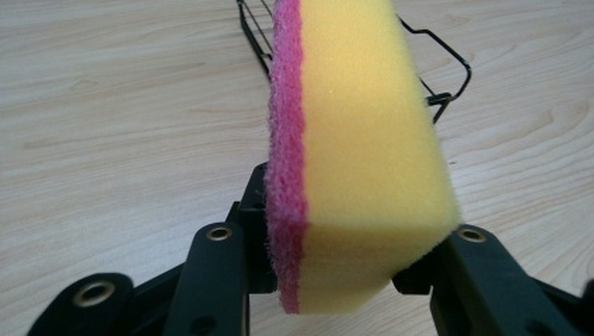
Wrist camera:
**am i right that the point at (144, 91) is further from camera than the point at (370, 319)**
yes

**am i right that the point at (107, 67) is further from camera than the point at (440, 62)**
no

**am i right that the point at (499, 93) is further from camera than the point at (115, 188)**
yes

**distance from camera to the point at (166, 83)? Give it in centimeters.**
26.9

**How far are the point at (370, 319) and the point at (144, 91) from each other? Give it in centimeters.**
24.7

